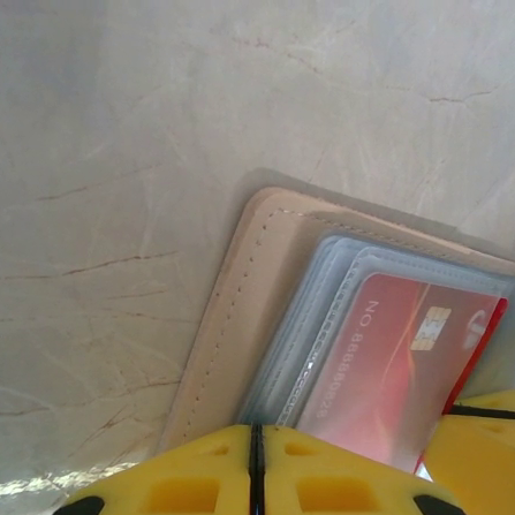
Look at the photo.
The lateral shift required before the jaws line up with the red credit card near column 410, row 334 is 1.3 inches right.
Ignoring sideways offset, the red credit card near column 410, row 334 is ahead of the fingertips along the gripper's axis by 0.7 inches.
